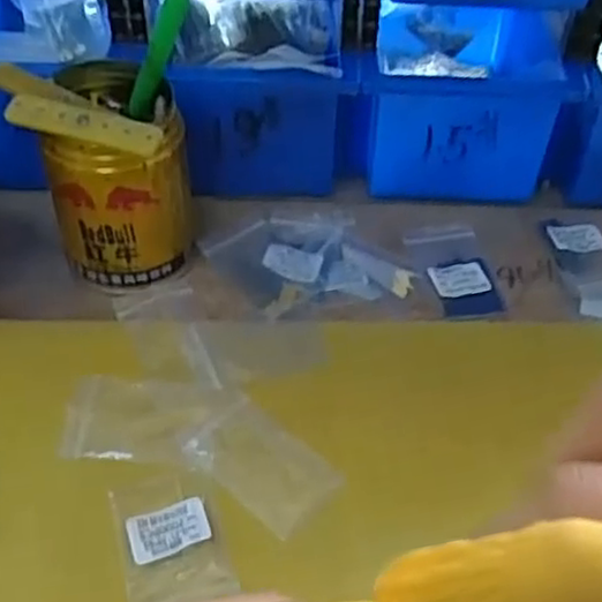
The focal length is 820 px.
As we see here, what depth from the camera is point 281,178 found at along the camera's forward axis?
0.46 m

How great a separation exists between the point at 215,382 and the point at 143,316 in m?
0.05

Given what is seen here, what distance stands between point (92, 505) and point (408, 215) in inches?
9.23

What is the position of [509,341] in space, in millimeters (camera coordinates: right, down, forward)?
(101, 20, 395)

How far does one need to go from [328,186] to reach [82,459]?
212mm

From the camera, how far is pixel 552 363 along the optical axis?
38.3cm

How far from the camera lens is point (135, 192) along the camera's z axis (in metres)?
0.37

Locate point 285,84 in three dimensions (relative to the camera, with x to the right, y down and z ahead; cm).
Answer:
(-0.8, -10.7, 41.6)

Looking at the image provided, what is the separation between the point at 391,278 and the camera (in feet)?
1.38

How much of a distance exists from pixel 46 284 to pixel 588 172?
0.29 meters

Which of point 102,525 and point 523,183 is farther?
point 523,183

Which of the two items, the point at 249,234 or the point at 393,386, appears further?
the point at 249,234

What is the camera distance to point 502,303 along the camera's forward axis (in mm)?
415

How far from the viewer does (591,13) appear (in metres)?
0.42

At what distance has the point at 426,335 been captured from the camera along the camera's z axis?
1.296 ft

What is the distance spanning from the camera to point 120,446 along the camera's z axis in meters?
0.34

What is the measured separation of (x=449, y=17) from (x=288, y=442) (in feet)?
1.10

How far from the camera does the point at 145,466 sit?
332mm

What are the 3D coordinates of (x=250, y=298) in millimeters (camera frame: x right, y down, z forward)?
(-25, -1, 404)

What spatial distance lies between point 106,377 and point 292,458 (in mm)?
89

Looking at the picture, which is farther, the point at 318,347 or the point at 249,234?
the point at 249,234

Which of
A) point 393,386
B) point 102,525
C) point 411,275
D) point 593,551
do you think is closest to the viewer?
point 593,551

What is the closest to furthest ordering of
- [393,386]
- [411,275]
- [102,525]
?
[102,525], [393,386], [411,275]
